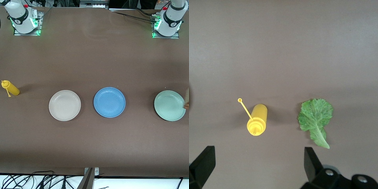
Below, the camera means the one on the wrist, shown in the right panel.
Question: fingertips to the lettuce seen at 315,118, forward component along the gripper's axis only? (Unit: centimetres) Tell me briefly.
Answer: The lettuce seen at 315,118: 32.6 cm.

Question: I need to line up with the lettuce seen at 315,118. How far sideways? (Unit: centimetres) Tell me briefly.
Answer: It comes to 15.9 cm to the right.

